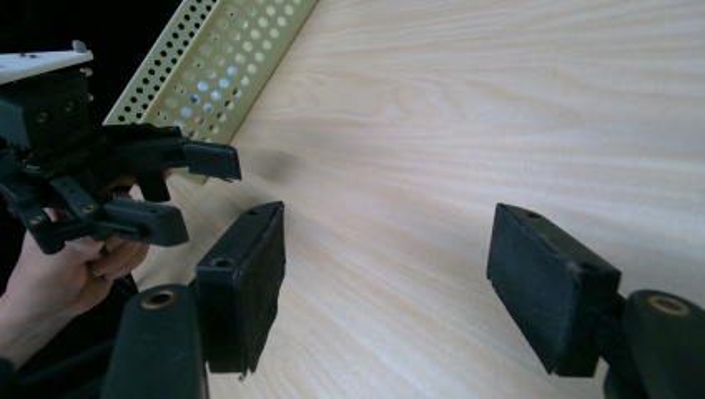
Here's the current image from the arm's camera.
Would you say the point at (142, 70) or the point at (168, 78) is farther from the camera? the point at (142, 70)
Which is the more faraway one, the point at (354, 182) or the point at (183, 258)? the point at (183, 258)
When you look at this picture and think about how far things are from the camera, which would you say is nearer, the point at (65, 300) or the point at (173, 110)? the point at (65, 300)
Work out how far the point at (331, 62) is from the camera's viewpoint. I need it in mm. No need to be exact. 317 millimeters
